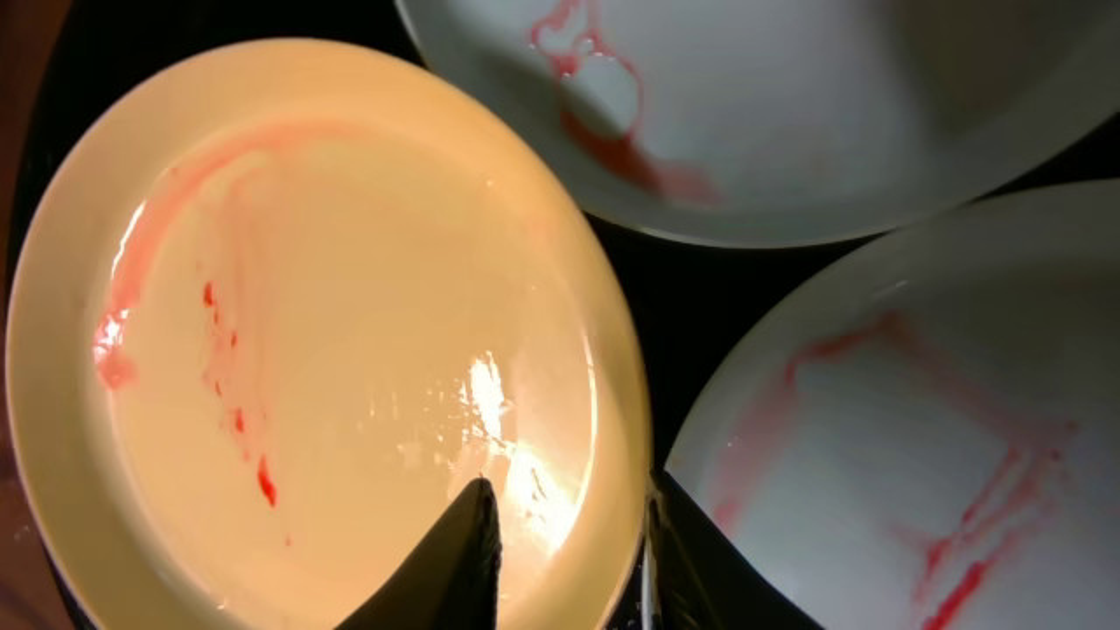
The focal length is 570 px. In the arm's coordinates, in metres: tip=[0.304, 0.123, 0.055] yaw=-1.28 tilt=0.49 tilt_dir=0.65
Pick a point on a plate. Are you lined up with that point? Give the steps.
Plate: pixel (321, 333)
Where the gripper would land: (588, 461)
Offset right in the image ≈ -0.076 m
Offset up in the image ≈ 0.030 m
Image right, in the arm's axes = (cos(yaw), sin(yaw)) = (cos(-1.28), sin(-1.28)) = (0.287, -0.958)
Image up, in the arm's axes = (-sin(yaw), cos(yaw)) = (0.958, 0.287)
Move = offset right × image right + offset up × image up = -0.076 × (0.287, -0.958) + 0.030 × (0.958, 0.287) = (0.007, 0.081) m
Target = tip + move = (0.304, 0.123) + (0.007, 0.081) = (0.311, 0.204) m
Distance to move = √(0.007² + 0.081²) = 0.081 m
Lined up (within 0.02 m)? 0.081 ≥ 0.02, so no
